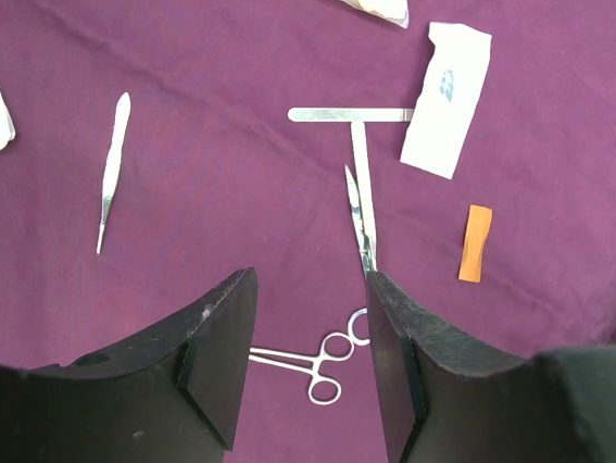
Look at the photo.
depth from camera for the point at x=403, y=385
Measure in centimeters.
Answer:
About 8.2 cm.
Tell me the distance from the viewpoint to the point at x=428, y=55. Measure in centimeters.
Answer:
About 30.6 cm.
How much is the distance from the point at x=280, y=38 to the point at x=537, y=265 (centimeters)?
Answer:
About 27.2 cm.
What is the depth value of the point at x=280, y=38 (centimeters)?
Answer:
About 28.2 cm.
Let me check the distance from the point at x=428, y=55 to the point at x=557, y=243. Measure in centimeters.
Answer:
About 19.3 cm.
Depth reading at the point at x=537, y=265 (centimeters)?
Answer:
About 35.0 cm.
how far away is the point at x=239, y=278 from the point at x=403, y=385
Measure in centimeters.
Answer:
About 6.6 cm.
